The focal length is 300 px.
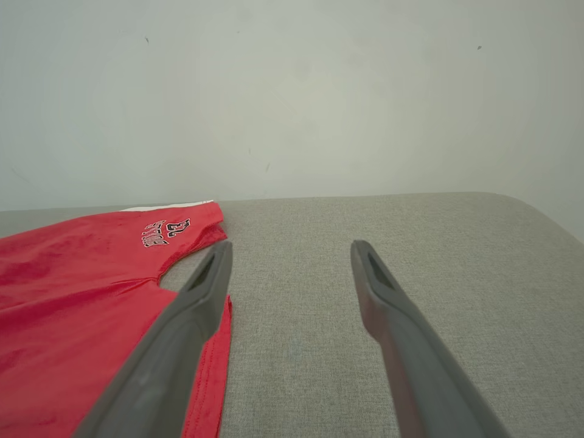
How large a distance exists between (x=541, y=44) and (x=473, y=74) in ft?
0.356

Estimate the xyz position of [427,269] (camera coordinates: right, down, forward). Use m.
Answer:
(0.132, 0.049, 0.287)

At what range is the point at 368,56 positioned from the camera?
475mm

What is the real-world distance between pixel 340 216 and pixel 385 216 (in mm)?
57

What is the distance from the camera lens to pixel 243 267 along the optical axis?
0.302 m

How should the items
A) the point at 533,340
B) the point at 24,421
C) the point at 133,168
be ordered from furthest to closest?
the point at 133,168 → the point at 533,340 → the point at 24,421

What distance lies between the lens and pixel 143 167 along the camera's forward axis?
0.600 m

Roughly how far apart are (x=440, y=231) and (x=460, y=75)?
30.1 centimetres

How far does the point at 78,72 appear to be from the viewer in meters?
0.520

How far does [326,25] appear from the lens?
460 mm

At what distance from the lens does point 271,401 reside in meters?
0.196

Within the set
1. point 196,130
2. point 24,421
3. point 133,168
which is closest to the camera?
point 24,421

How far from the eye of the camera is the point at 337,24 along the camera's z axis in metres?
0.457

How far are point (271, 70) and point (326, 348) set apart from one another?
17.50 inches

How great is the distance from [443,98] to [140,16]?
0.515 meters

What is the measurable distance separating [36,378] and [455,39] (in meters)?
0.641

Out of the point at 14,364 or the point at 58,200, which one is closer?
the point at 14,364

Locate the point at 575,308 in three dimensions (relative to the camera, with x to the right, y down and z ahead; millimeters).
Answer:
(242, 77, 240)

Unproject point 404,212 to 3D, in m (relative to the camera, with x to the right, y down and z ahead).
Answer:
(0.146, -0.008, 0.387)

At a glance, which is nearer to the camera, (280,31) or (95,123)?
(280,31)

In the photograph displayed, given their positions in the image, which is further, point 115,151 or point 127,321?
point 115,151

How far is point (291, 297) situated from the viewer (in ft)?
0.865

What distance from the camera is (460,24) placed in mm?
444
